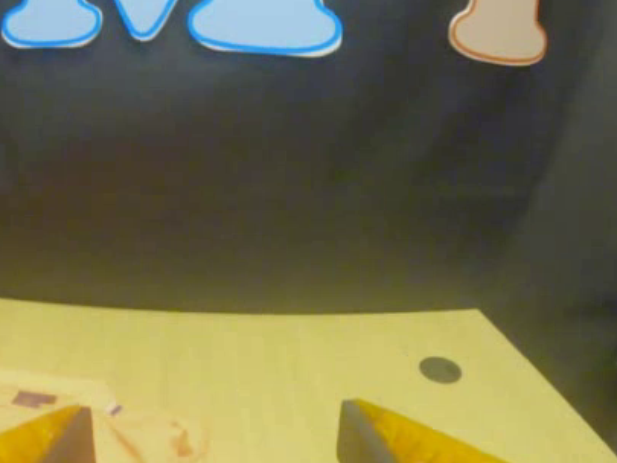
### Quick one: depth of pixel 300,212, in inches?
21.9

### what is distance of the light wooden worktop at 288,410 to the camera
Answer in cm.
44.7

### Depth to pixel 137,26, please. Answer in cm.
41.5

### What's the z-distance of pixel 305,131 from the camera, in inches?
20.0

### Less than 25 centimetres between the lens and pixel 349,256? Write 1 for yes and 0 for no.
0

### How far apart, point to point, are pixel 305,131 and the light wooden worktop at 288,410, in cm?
32.2

